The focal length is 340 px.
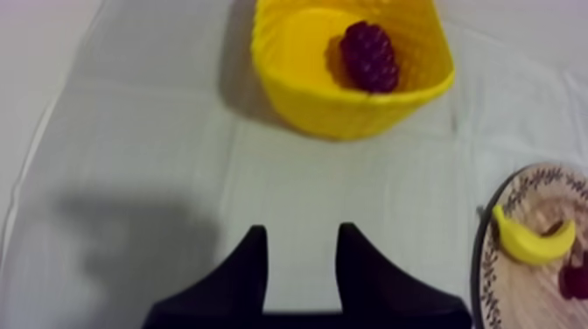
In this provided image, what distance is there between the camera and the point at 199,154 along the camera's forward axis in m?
0.358

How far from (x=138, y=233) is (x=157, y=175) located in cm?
6.6

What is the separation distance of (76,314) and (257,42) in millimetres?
333

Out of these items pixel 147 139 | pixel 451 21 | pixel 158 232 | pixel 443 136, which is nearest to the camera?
pixel 158 232

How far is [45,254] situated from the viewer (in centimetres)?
29.9

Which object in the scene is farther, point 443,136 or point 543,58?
point 543,58

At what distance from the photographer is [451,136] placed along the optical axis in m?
0.394

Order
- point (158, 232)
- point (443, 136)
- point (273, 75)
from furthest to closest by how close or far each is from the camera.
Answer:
point (443, 136), point (158, 232), point (273, 75)

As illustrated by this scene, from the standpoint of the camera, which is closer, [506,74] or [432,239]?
[432,239]

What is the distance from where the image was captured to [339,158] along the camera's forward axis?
370 millimetres

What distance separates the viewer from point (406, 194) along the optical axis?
0.362 metres

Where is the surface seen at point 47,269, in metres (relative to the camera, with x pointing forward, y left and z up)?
(0.293, 0.277, -0.116)

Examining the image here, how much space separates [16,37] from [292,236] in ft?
1.852

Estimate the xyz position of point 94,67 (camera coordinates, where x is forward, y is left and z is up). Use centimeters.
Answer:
(38.9, 27.3, 13.5)

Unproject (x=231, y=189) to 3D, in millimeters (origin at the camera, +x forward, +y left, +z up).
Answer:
(348, 65, -23)

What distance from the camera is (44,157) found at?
33.9cm

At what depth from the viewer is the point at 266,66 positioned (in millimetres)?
272

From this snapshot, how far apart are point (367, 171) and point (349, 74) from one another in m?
0.123

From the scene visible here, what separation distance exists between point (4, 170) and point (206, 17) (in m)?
0.352

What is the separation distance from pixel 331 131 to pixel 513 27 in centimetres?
44.8

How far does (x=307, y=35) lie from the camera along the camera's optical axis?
42.5cm

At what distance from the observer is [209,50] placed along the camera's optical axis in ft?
1.345
